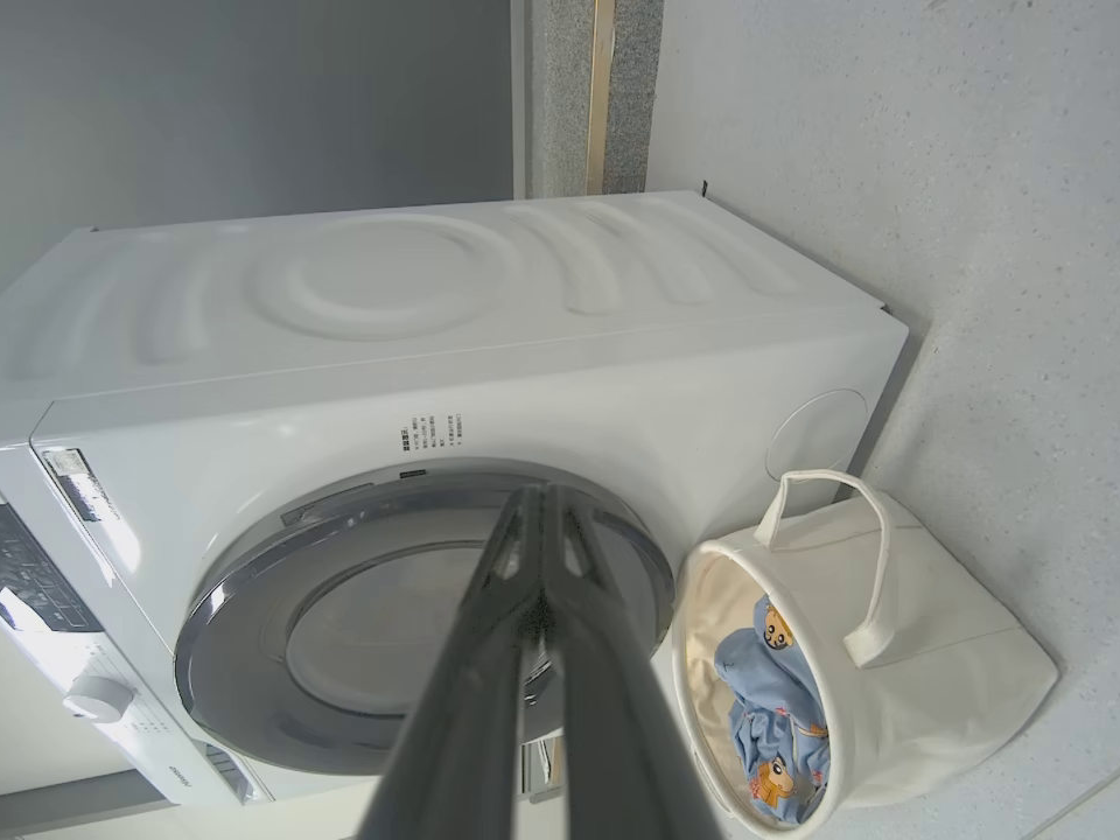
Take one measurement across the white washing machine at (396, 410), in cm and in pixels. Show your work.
Actual span ≈ 88.6 cm
Opposite edges: (66, 704), (638, 196)
Span in pixels = sqrt((638 - 66)^2 + (704 - 196)^2) = 765 px
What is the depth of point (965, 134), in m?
0.49
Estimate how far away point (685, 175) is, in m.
0.96
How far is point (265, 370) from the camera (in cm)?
44.2
